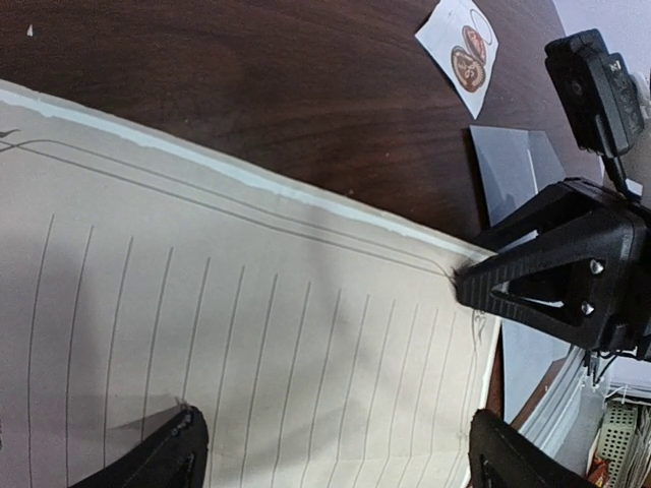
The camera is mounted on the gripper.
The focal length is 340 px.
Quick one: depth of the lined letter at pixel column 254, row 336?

The camera is 11 centimetres from the lined letter at pixel column 254, row 336.

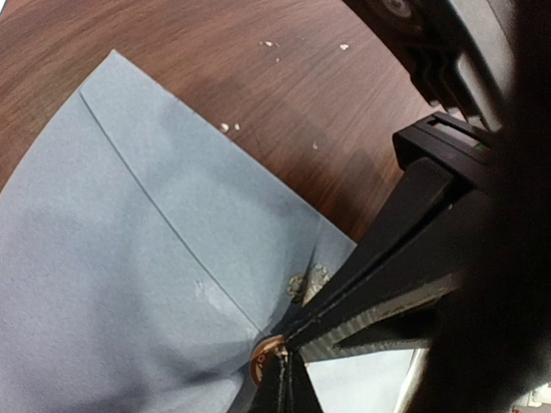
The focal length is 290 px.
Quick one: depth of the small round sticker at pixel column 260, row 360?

The camera is 9 centimetres from the small round sticker at pixel column 260, row 360.

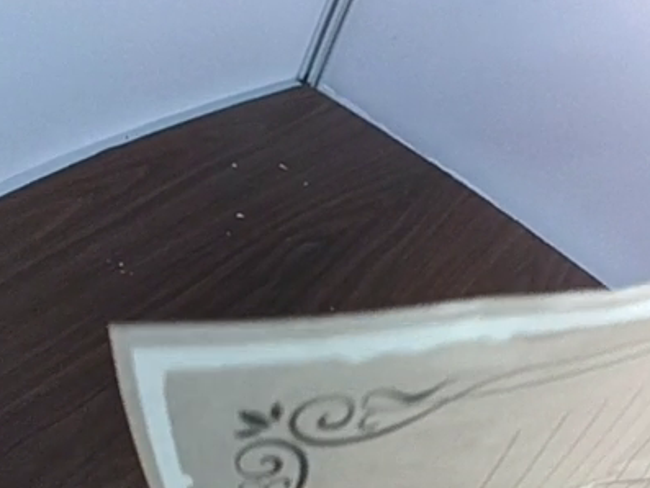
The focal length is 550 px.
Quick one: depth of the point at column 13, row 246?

The camera is 42 centimetres from the point at column 13, row 246.

